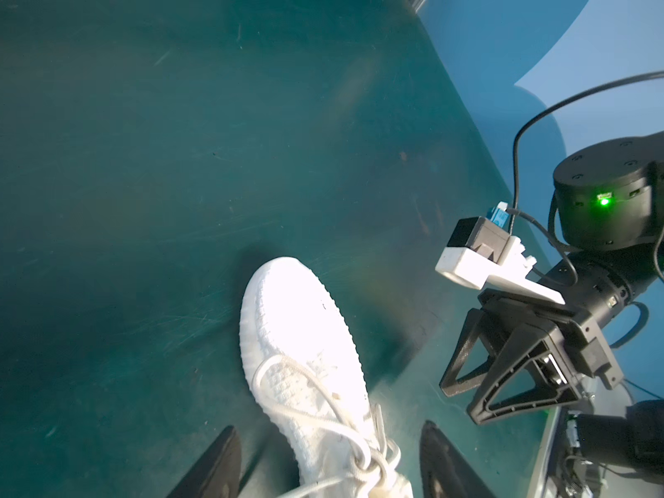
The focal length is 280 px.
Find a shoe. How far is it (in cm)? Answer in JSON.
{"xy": [303, 372], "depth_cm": 19.4}
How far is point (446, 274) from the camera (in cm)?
23.0
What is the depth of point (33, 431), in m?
0.146
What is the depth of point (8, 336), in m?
0.150
